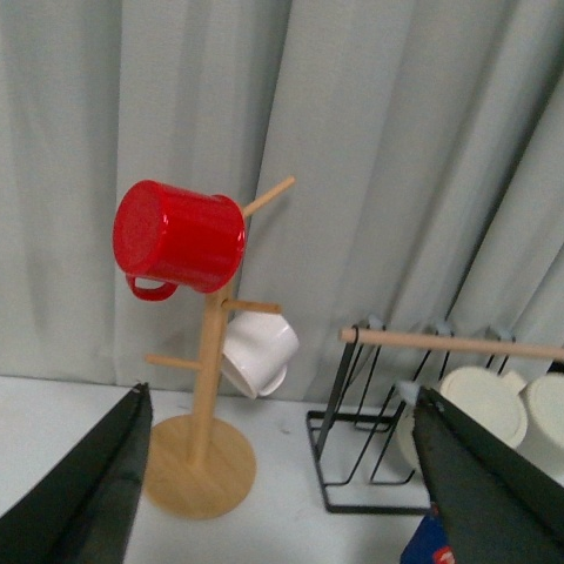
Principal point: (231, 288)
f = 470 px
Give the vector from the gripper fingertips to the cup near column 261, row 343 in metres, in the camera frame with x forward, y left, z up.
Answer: (0.325, -0.018, -0.028)
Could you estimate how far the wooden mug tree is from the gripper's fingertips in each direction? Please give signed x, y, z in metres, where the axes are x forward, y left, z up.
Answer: (0.370, 0.039, -0.160)
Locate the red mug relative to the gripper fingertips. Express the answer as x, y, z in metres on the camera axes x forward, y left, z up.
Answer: (0.195, 0.043, 0.055)
